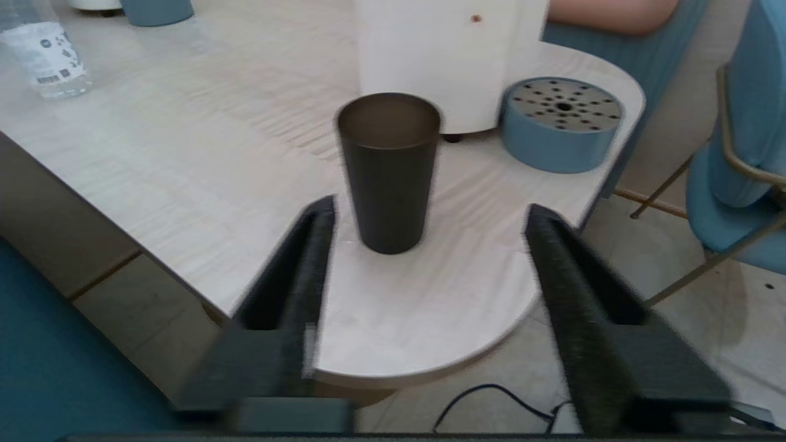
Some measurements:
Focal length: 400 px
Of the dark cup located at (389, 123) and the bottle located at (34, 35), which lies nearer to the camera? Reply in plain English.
Of the dark cup located at (389, 123) and the bottle located at (34, 35), the one in front from the camera's view is the dark cup.
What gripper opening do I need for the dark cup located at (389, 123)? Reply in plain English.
In reality, the dark cup located at (389, 123) is 0.070 m wide.
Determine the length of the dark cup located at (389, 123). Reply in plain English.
The estimated length of the dark cup located at (389, 123) is 0.136 m.
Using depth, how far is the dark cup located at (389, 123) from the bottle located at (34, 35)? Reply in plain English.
In the real scene, the dark cup located at (389, 123) and the bottle located at (34, 35) are separated by 0.578 m, point to point.
